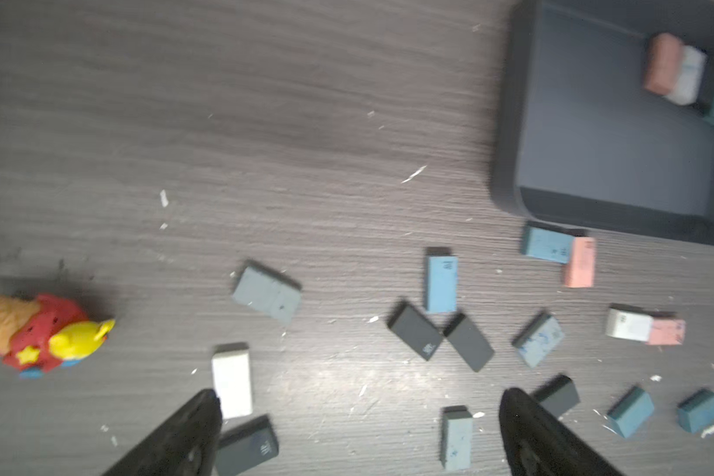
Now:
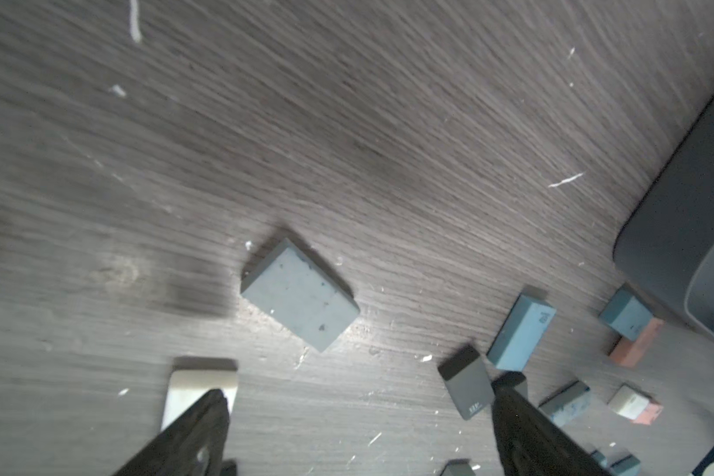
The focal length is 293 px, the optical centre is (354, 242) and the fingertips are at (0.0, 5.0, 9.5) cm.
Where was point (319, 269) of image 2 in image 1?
[269, 274]
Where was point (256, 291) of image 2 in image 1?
[238, 294]
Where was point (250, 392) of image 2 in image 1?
[261, 362]
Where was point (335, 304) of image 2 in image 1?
[284, 291]
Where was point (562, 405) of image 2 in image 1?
[529, 336]
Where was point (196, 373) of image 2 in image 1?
[226, 354]
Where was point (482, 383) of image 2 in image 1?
[425, 328]
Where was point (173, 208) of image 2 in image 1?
[194, 267]
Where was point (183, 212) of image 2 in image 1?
[199, 267]
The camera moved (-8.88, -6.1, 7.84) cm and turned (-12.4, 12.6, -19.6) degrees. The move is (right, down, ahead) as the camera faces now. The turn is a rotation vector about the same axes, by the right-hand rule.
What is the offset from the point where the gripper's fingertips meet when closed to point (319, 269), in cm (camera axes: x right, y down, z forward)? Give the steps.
In image 1: (269, 274)
Lens distortion: small
Without the rotation = (269, 274) rotated by (12.4, -12.6, 19.6) degrees = (197, 166)
Disparity in x = 197 - 319 = -122 px
Pixels from centre = 197 - 354 = -157 px
Depth = (focal length × move right - pixels from centre × move ahead) / disparity = (293 × (-8.88) - (-157) × 7.84) / (-122) = (-2601.84 - (-1230.88)) / (-122) = -1370.96 / (-122) = 11.2 cm
Right of the camera = (x - centre x) × depth / focal length = (319 - 354) × 11.2 / 293 = -1.3 cm
Down from the camera = (y - centre y) × depth / focal length = (269 - 242) × 11.2 / 293 = 1.0 cm
Offset = (right, down, depth) - fingertips = (-1.3, 1.0, 11.2) - (0.0, 5.0, 9.5) = (-1.3, -4.0, 1.7) cm
Would closing now pinch that exact spot? no
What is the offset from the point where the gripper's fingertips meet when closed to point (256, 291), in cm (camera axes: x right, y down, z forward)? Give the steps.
In image 1: (238, 294)
Lens distortion: small
Without the rotation = (238, 294) rotated by (12.4, -12.6, 19.6) degrees = (155, 174)
Disparity in y = 174 - 291 = -117 px
Pixels from centre = 174 - 242 = -68 px
Depth = (focal length × move down - pixels from centre × move ahead) / disparity = (293 × (-6.1) - (-68) × 7.84) / (-117) = (-1787.3 - (-533.12)) / (-117) = -1254.18 / (-117) = 10.7 cm
Right of the camera = (x - centre x) × depth / focal length = (256 - 354) × 10.7 / 293 = -3.6 cm
Down from the camera = (y - centre y) × depth / focal length = (291 - 242) × 10.7 / 293 = 1.8 cm
Offset = (right, down, depth) - fingertips = (-3.6, 1.8, 10.7) - (0.0, 5.0, 9.5) = (-3.6, -3.2, 1.2) cm
Would closing now pinch that exact spot? no
